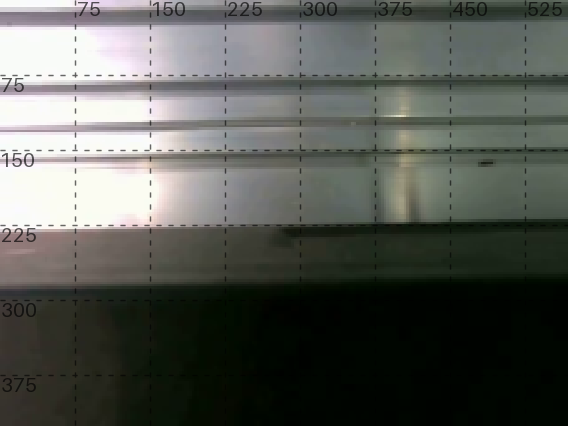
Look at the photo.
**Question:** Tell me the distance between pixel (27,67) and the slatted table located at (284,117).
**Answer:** About 14.5 centimetres, straight-line.

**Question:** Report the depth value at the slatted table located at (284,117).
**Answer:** I'd say 20.1 centimetres.

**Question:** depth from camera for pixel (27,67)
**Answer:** Roughly 19.3 centimetres.

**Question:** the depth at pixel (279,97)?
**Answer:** I'd estimate 20.0 centimetres.

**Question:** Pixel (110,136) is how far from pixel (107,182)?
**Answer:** Somewhere around 2.8 centimetres.

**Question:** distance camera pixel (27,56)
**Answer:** It's 19.2 centimetres away.

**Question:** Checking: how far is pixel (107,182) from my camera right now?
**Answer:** About 21.0 centimetres.

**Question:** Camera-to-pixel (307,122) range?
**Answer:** Roughly 20.3 centimetres.

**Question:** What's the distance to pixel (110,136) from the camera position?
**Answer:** That's 20.0 centimetres.

